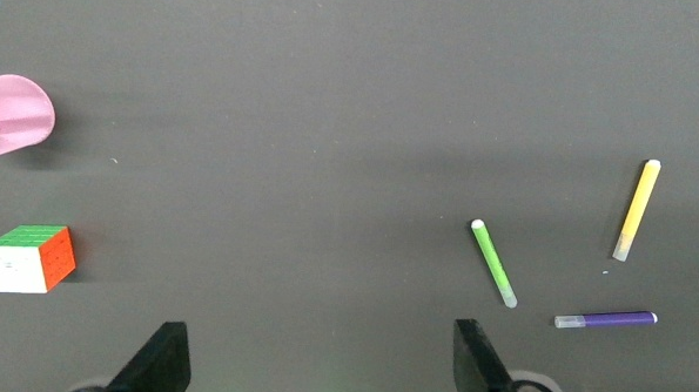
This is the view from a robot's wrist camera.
Along the approach vector, what's the offset from the TCP to the lime-green marker at (479,228)? Reply in plain English.
The lime-green marker at (479,228) lies ahead of the gripper tips, along the gripper axis, by 15.5 inches.
How far should you strafe to line up with the lime-green marker at (479,228)? Reply in plain English.
Taken left-right from the claw, the lime-green marker at (479,228) is located 6.6 inches to the right.
